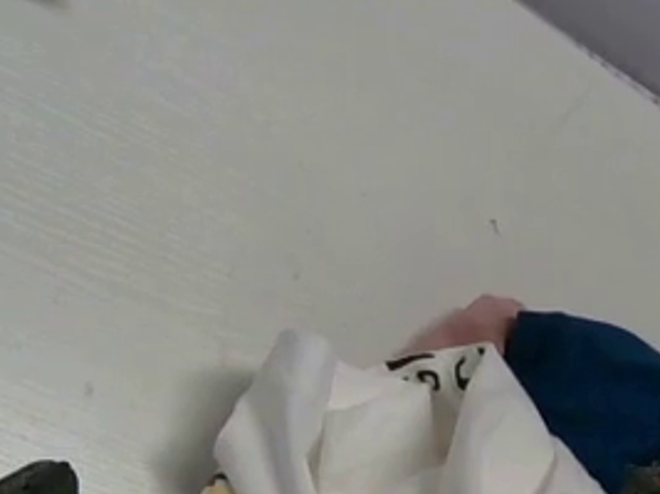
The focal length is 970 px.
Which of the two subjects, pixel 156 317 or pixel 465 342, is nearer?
pixel 156 317

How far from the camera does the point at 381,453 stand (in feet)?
1.311

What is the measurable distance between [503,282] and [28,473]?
0.432 meters

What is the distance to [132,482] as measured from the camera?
390mm

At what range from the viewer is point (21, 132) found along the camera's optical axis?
1.402 ft

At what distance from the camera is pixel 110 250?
42.7 cm

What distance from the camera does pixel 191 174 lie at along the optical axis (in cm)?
46.4

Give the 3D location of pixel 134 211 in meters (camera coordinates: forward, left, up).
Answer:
(0.441, 0.086, 0.015)

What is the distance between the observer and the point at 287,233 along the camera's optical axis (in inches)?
18.89

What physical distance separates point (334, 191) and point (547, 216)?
0.152 m

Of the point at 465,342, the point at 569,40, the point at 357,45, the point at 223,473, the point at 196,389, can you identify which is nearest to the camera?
the point at 223,473

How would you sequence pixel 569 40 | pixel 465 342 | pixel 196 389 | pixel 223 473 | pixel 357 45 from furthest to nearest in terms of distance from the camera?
pixel 569 40
pixel 357 45
pixel 465 342
pixel 196 389
pixel 223 473

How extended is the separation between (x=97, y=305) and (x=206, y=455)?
0.078 metres

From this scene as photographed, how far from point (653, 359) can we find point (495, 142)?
0.548 ft

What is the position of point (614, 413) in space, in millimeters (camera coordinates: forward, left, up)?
(461, -139, -81)

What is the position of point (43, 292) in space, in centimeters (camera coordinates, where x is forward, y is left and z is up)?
(40.4, 11.7, -1.9)

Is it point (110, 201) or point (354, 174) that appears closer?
point (110, 201)

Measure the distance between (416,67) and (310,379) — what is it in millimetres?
254

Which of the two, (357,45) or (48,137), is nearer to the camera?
(48,137)

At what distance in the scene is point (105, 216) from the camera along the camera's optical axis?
17.01 inches

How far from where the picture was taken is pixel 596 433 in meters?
0.453

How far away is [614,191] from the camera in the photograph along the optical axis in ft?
2.068

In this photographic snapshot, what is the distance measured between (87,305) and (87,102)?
3.79 inches
